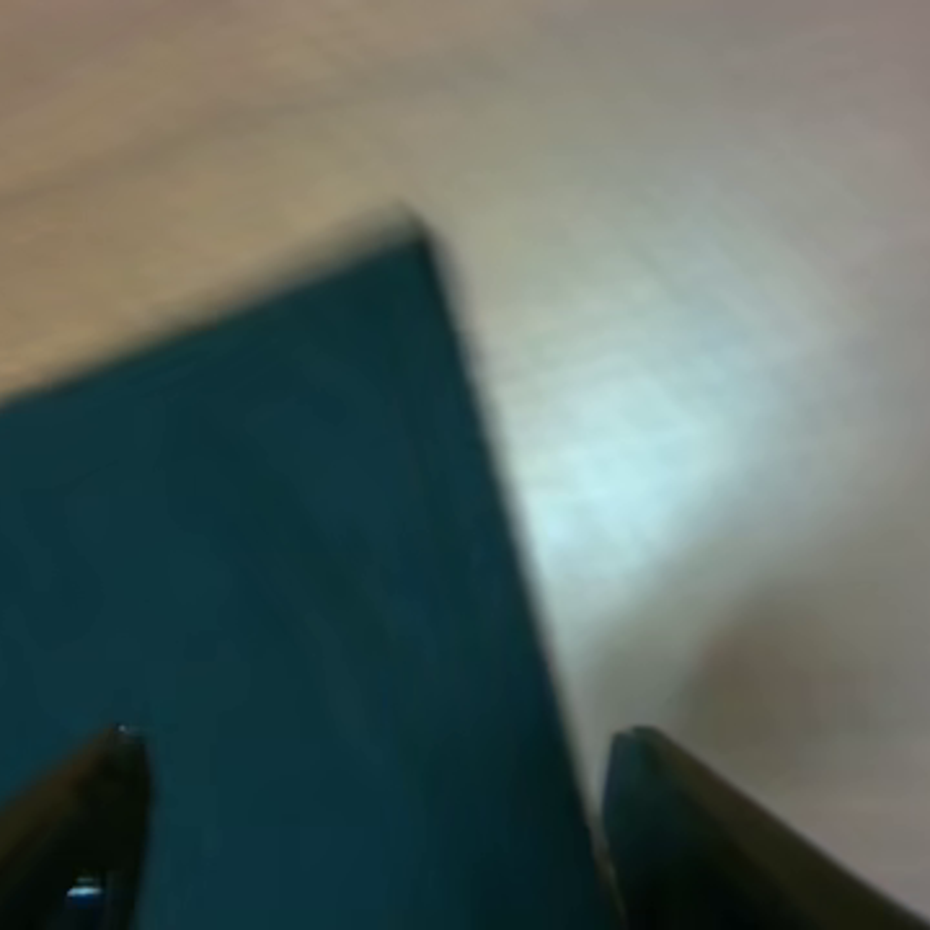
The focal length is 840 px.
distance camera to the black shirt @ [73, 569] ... 27.6 cm
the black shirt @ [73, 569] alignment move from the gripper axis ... left by 10.0 cm; down by 7.6 cm
